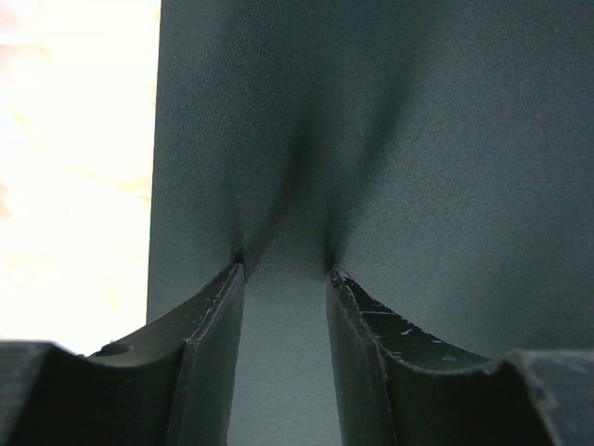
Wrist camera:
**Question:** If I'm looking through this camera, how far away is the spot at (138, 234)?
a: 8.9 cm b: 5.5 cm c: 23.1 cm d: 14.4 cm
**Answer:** d

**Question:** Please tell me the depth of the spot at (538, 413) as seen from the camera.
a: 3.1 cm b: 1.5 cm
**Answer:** a

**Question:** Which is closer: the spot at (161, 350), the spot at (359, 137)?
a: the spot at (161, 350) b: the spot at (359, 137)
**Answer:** a

